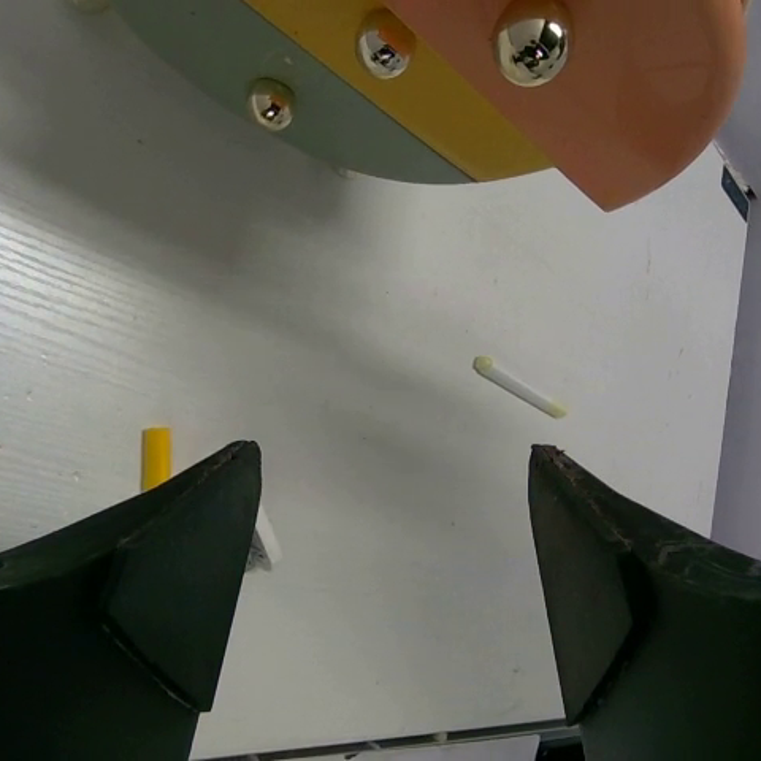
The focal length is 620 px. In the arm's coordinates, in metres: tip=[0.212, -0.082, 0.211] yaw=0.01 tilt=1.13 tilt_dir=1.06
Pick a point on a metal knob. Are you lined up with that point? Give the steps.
Metal knob: pixel (270, 102)
Spot straight below the gripper: (91, 426)
Error right in the picture ≈ 0.050 m
Error up in the picture ≈ 0.148 m
Picture right, in the arm's axes = (cos(yaw), sin(yaw)) = (cos(0.01), sin(0.01)) = (1.000, 0.010)
Picture up, in the arm's axes = (-sin(yaw), cos(yaw)) = (-0.010, 1.000)
Move = error right · picture right + error up · picture up = 0.050 · (1.000, 0.010) + 0.148 · (-0.010, 1.000) = (0.049, 0.148) m
Target = tip + move = (0.212, -0.082) + (0.049, 0.148) = (0.261, 0.066) m
Distance to move = √(0.049² + 0.148²) = 0.156 m
Lined up (within 0.02 m)? 0.156 ≥ 0.02, so no
